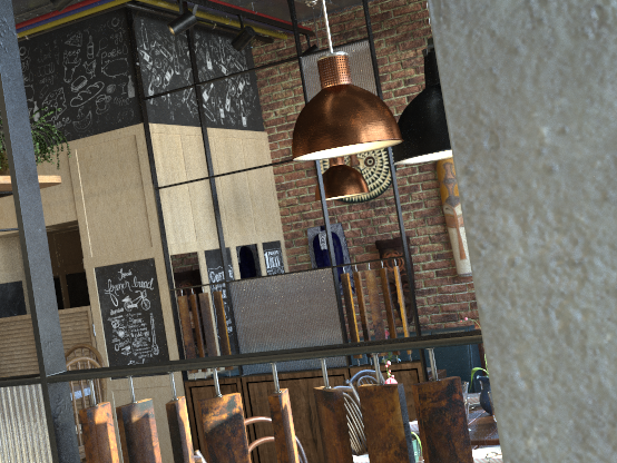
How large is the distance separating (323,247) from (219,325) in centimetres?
169

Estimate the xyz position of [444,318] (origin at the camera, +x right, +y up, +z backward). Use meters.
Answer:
(0.99, -0.64, -7.39)

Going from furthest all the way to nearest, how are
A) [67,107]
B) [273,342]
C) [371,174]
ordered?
[371,174] > [67,107] > [273,342]

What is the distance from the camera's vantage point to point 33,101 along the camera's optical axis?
6.69 metres

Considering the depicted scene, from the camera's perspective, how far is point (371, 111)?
10.3ft

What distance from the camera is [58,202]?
6.63 metres

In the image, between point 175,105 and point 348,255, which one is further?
point 348,255

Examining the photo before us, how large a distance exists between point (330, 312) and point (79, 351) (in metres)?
1.89

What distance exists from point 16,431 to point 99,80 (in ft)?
17.1

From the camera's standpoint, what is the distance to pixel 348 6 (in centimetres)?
754

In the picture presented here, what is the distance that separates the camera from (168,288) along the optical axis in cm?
628

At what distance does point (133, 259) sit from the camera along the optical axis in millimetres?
6390

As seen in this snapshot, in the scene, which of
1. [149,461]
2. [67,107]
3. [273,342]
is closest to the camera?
[149,461]

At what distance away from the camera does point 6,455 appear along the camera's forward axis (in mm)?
1510

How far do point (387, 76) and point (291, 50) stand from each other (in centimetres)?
83

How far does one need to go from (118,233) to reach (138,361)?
86 centimetres

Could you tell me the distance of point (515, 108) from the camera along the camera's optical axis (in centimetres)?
102

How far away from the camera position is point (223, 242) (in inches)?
242

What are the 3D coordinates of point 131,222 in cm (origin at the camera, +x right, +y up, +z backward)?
(-116, 6, -639)

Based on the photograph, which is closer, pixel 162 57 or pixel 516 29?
pixel 516 29

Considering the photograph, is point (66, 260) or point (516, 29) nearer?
point (516, 29)

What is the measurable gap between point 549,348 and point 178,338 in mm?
5405

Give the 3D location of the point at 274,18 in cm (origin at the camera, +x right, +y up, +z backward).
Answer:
(-25, 154, -712)
